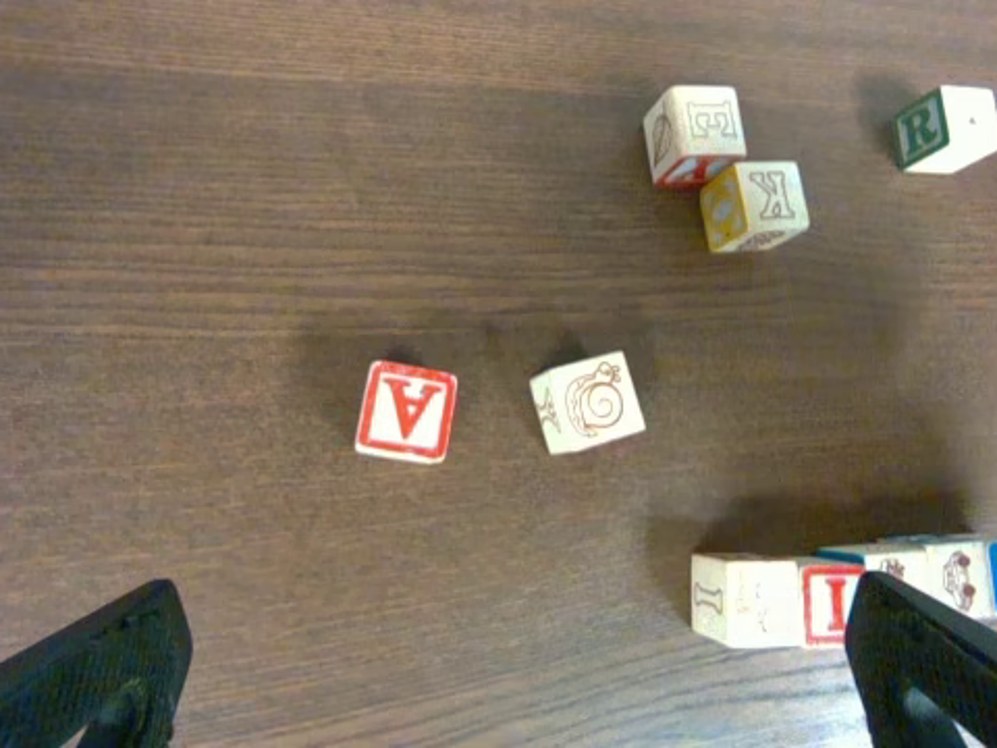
Q1. Drawing a vertical line through the snail-printed cube located at column 588, row 402, how many of the red-faced letter cube located at column 410, row 408 and the snail-printed cube located at column 588, row 402 lie strictly to its left in the picture: one or none?
A1. one

Q2. In the camera image, which way should you move to go from the snail-printed cube located at column 588, row 402 toward the red-faced letter cube located at column 410, row 408, right or left?
A2. left

